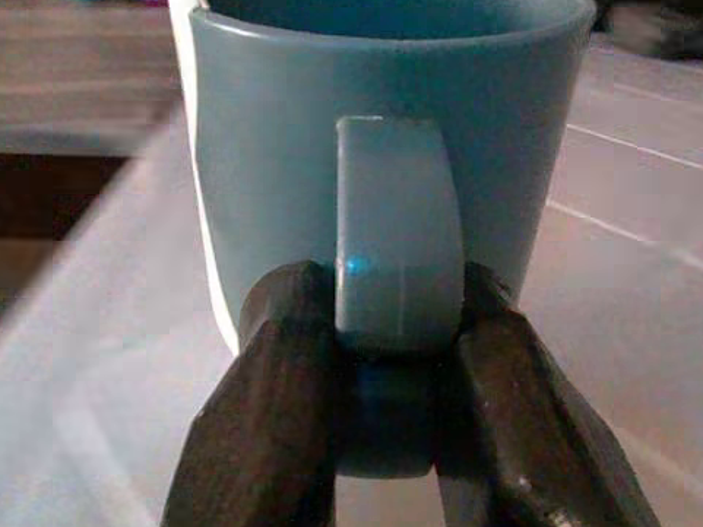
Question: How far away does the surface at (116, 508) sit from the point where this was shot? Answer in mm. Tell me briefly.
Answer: The camera is separated from the surface at (116, 508) by 129 mm.

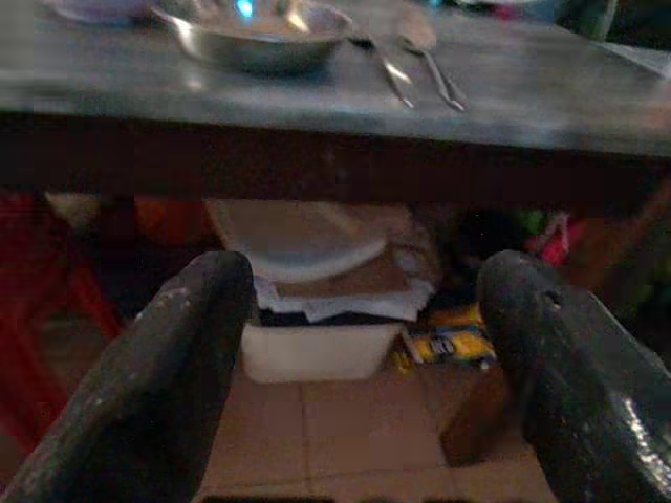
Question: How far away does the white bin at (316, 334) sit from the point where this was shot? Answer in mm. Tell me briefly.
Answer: The camera is separated from the white bin at (316, 334) by 779 mm.

